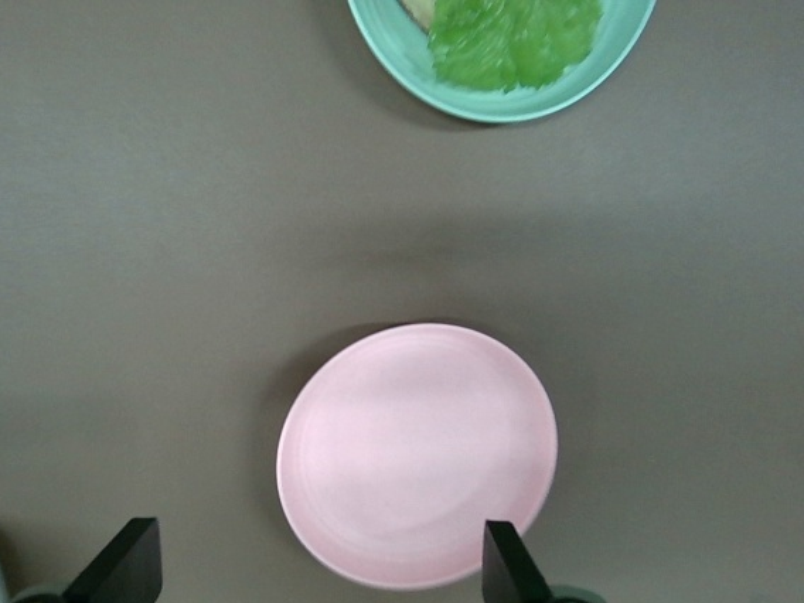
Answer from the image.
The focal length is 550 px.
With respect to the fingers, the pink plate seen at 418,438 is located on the right.
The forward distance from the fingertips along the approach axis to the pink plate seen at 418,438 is 234 mm.
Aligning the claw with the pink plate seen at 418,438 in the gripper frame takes 56 mm to the right and 26 mm down.
